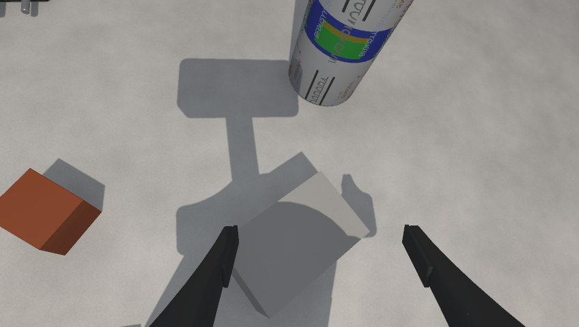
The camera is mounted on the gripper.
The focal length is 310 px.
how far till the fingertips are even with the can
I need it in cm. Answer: Approx. 8.6 centimeters
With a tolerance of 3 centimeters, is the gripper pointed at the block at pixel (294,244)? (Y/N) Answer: Y
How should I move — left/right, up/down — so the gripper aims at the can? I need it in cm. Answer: 1.6 centimeters right / 6.5 centimeters up
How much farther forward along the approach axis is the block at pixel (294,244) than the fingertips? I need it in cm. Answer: Approx. 0.9 centimeters
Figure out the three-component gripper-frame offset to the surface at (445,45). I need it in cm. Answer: 12.8 centimeters right / 5.8 centimeters up / 20.6 centimeters forward
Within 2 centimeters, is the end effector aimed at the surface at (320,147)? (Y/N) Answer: Y
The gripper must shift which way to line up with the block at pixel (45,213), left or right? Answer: Left
